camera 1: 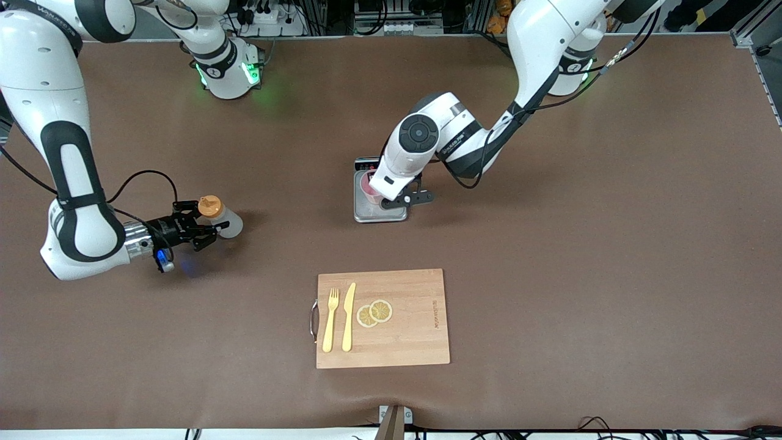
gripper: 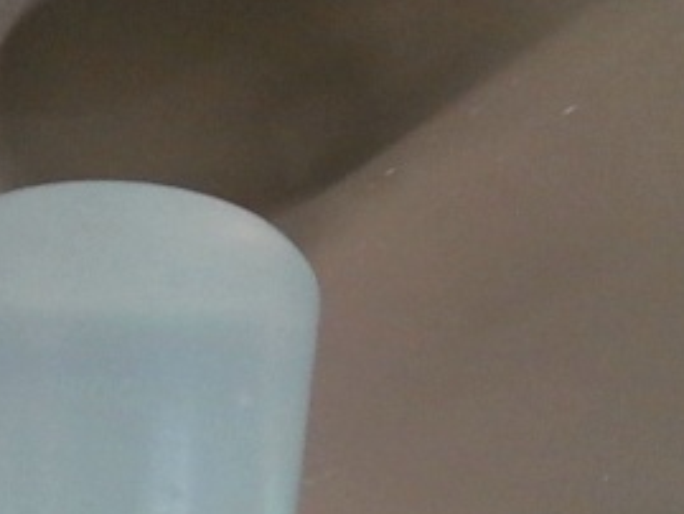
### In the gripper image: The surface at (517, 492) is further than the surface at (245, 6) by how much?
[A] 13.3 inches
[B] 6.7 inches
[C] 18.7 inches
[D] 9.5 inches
D

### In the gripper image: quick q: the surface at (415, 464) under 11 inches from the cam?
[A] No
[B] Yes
A

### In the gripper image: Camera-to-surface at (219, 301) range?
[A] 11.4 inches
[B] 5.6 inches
B

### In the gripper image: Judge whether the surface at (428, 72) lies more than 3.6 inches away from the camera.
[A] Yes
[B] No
A

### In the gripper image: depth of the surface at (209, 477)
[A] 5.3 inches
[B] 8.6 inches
A

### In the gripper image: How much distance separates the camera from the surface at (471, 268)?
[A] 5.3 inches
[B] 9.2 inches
B

